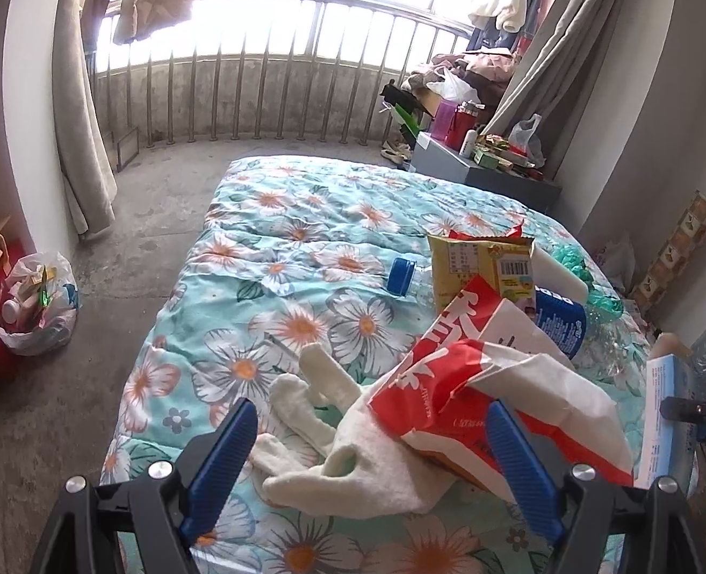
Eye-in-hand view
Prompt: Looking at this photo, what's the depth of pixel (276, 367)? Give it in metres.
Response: approximately 0.215 metres

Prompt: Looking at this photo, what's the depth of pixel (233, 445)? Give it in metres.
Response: approximately 0.084 metres

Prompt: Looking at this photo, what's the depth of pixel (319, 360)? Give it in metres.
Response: approximately 0.197 metres

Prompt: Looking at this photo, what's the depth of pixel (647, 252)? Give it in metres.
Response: approximately 1.230 metres

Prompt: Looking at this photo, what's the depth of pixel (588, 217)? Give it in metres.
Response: approximately 1.165 metres

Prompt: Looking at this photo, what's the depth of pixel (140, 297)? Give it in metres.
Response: approximately 0.869 metres

